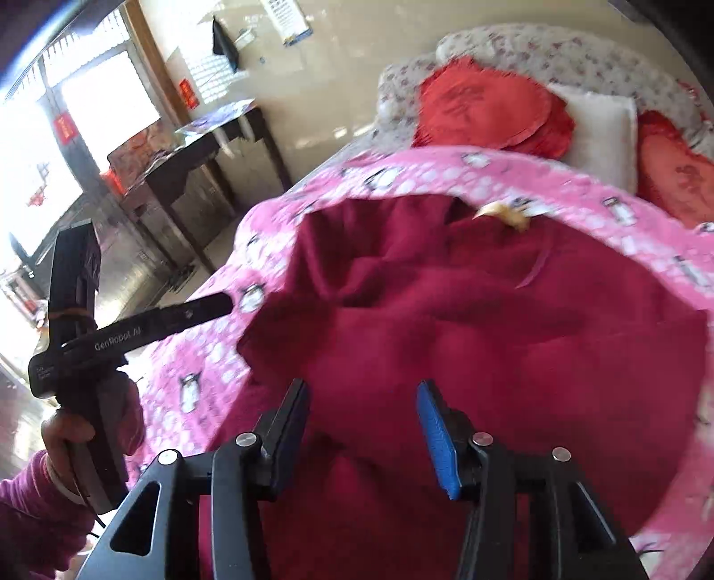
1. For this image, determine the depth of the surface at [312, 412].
Approximately 18.3 centimetres
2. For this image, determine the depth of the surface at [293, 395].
Approximately 9.8 centimetres
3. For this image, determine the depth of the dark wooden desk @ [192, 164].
Approximately 107.9 centimetres
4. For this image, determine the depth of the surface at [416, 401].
Approximately 16.6 centimetres
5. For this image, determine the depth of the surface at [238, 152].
Approximately 126.6 centimetres
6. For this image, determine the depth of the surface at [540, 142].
Approximately 37.2 centimetres
